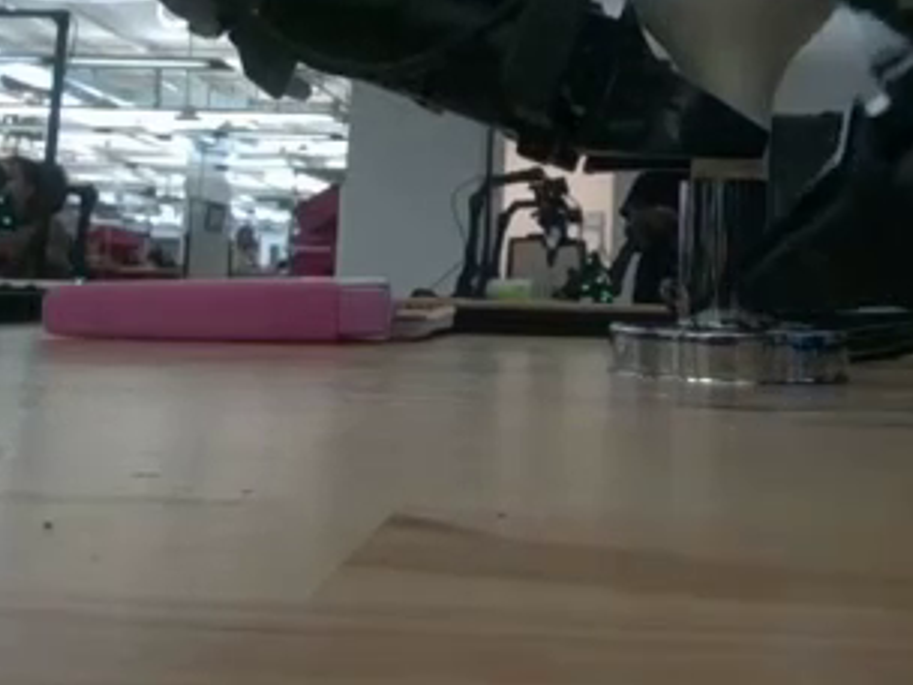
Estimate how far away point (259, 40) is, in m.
0.406
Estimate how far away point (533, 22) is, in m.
0.326
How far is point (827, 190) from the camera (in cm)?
36.0
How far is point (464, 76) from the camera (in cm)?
39.7
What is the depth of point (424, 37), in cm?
39.5
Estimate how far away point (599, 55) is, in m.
0.367
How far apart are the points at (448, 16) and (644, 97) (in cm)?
8.5
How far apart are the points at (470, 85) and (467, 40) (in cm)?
1.8
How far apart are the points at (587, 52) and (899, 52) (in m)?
0.120
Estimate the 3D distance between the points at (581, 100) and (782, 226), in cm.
8.9
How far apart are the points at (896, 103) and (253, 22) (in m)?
0.260
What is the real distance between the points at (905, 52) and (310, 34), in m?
0.239
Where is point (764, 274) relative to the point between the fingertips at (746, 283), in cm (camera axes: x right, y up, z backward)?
0.2, 0.5, 2.4
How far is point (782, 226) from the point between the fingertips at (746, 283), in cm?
2.6
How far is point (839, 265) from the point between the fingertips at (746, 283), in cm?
4.5
